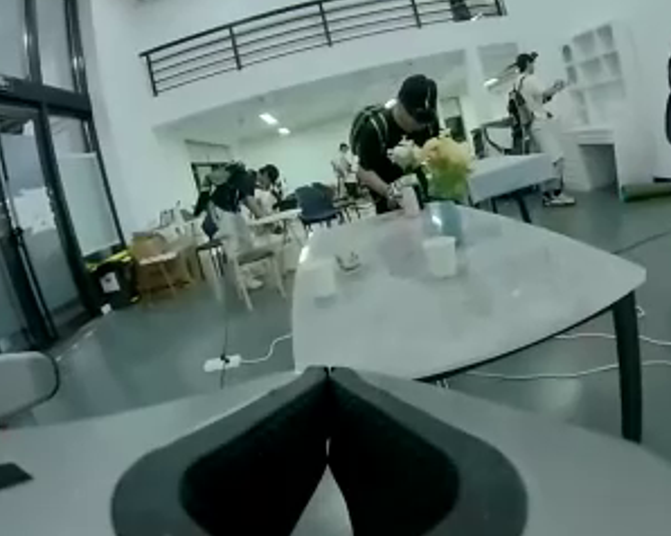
The surface at [127, 95] — depth? Tell me briefly. From the lens, the surface at [127, 95] is about 13.0ft away.
Find the difference in distance from the camera, the surface at [334, 50] versus the surface at [624, 7]. Use a full sentence. The depth gap between the surface at [624, 7] and the farther surface at [334, 50] is 7.4ft.
What's the distance from my viewpoint to the surface at [269, 57]? Use a full sentence. The z-distance from the camera to the surface at [269, 57] is 14.7ft.
How much more depth does the surface at [183, 111] have than the surface at [537, 338]? Use a full sentence. The distance from the camera to the surface at [183, 111] exceeds that to the surface at [537, 338] by 13.7ft.
what is distance of the surface at [318, 79] to the camera
Tell me briefly. Measured from the camera, the surface at [318, 79] is 15.1ft away.
